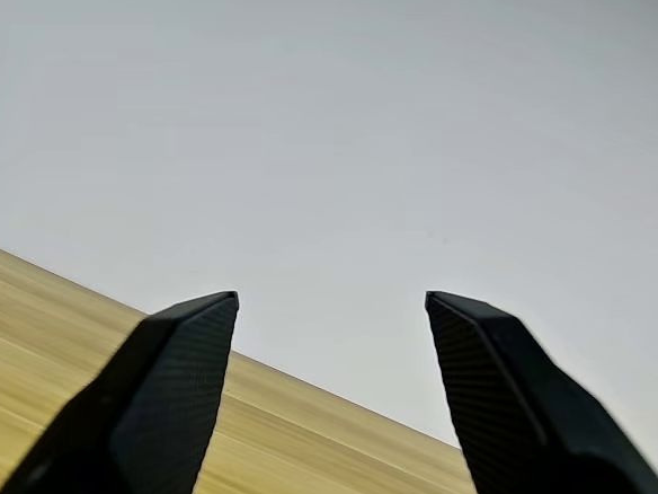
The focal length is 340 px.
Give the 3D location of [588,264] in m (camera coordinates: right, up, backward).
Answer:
(0.503, -0.034, -0.656)

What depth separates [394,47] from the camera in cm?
66.7

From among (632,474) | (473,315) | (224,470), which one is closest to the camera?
(632,474)

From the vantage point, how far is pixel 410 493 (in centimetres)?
43.5

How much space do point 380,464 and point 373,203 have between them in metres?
0.449

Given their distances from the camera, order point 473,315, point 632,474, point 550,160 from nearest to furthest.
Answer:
point 632,474 < point 473,315 < point 550,160

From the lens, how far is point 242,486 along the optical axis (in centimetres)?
32.4

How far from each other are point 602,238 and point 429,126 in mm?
394

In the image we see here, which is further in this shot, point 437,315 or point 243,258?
point 243,258

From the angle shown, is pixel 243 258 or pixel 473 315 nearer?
pixel 473 315

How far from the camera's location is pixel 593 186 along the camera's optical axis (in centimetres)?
65.0

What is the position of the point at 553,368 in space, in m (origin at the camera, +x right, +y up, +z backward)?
(0.041, -0.022, -0.060)

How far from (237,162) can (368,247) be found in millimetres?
314

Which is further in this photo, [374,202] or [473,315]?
[374,202]

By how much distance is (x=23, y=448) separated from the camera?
0.264 m

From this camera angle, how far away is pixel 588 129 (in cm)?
64.7

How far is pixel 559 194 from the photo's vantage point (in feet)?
2.151

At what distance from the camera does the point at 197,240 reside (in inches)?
28.04

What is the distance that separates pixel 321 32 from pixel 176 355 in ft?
2.430

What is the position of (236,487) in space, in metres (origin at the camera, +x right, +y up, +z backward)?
(-0.090, -0.232, -0.318)

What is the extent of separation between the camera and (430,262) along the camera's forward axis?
2.220ft

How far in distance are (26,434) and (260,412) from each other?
0.908 ft

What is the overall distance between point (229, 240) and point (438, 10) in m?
0.592
